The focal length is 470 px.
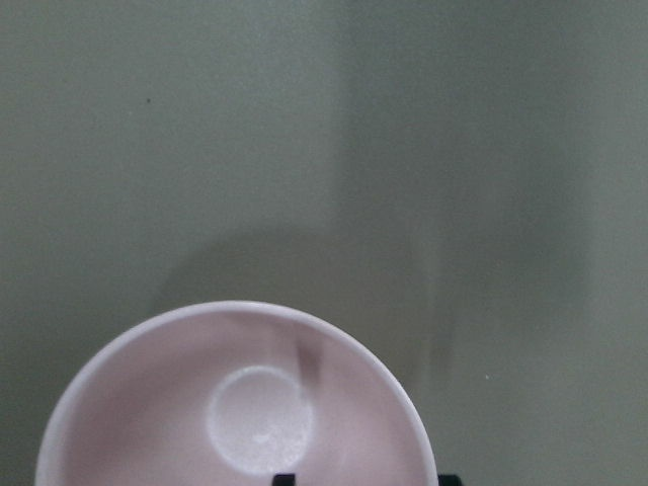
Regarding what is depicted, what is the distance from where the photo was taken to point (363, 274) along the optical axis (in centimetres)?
19.5

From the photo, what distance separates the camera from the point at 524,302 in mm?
195

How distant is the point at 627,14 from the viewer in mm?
191

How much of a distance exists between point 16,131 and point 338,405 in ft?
0.569

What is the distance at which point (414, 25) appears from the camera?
0.191 metres

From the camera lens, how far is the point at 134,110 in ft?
0.634

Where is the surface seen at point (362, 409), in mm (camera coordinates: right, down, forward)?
(14, 62, 173)

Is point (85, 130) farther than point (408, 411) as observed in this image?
Yes

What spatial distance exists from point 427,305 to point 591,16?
0.137 m

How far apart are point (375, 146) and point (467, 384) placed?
0.351 ft

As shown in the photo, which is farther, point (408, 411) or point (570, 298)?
point (570, 298)

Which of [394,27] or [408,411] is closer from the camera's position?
[408,411]

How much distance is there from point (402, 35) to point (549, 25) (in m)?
0.061

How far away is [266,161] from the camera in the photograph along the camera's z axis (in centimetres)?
19.4

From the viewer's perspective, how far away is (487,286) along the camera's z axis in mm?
195

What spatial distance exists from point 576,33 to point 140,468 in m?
0.243

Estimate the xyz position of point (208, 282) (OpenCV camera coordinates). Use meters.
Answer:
(-0.049, 0.017, 0.196)

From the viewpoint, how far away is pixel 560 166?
19.3 centimetres

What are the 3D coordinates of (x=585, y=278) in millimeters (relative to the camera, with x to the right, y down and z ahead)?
(109, 16, 195)

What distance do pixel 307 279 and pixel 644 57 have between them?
16.7cm

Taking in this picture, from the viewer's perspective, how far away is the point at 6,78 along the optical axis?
0.633 feet
